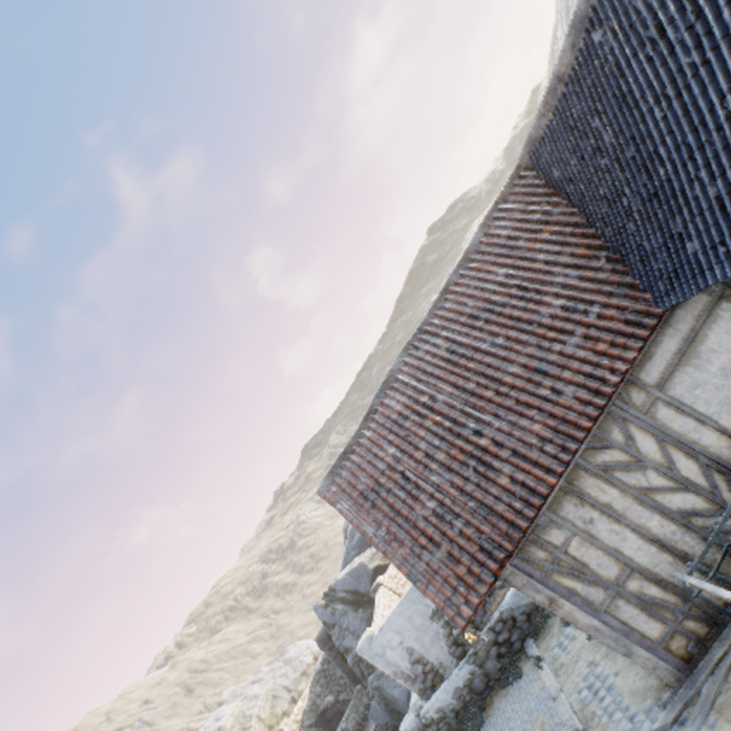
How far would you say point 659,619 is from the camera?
773 centimetres

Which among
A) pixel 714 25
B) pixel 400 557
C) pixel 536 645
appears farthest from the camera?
pixel 536 645

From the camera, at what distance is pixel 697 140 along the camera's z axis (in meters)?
6.41

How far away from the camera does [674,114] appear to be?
21.8ft

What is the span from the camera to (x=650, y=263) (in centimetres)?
813

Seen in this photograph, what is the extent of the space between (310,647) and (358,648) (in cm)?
2088

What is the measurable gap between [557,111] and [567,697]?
1033 cm

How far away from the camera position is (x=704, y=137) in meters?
6.25

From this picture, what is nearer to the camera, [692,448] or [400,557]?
[692,448]

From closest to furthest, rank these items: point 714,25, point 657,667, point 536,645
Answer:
1. point 714,25
2. point 657,667
3. point 536,645

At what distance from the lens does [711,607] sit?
7.72 meters

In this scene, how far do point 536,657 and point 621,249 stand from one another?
8.67 m

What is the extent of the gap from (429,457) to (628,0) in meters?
6.63

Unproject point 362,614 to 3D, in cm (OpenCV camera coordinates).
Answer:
(-20, 1108, 2352)

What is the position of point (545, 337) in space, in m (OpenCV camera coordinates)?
(2.88, -0.38, 9.28)

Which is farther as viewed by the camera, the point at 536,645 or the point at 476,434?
the point at 536,645

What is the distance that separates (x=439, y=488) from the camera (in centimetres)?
922

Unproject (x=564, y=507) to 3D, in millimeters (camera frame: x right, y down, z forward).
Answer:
(2840, 2097, 8046)

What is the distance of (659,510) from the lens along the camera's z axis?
792 cm

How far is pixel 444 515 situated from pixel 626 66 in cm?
647

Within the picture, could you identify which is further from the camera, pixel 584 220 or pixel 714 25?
pixel 584 220

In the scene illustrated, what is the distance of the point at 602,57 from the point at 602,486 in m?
5.65

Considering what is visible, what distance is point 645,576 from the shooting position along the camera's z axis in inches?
307
